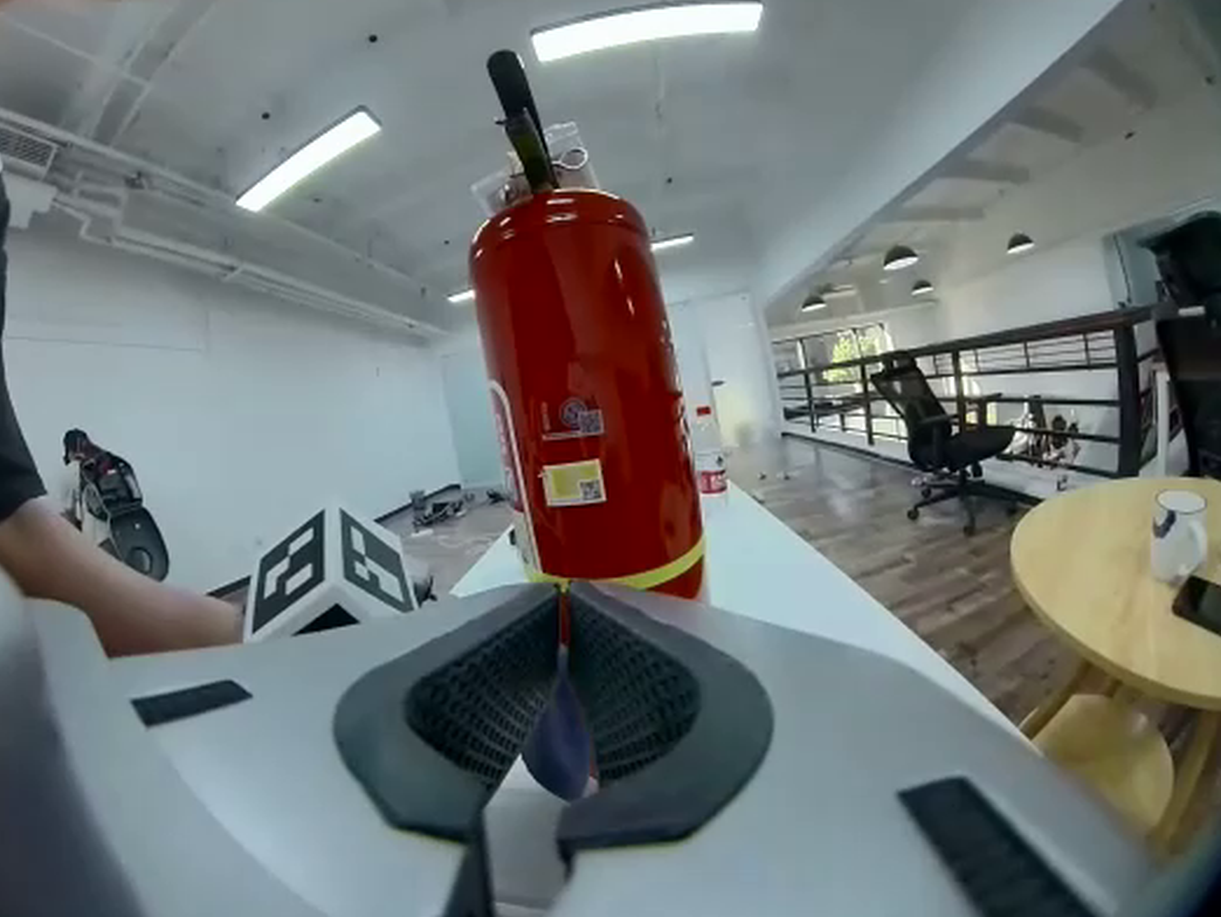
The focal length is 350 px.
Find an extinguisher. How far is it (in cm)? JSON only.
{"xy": [583, 382], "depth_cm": 18.5}
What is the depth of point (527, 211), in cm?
19.3
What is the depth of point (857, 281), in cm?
384.7
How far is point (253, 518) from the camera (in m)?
2.592
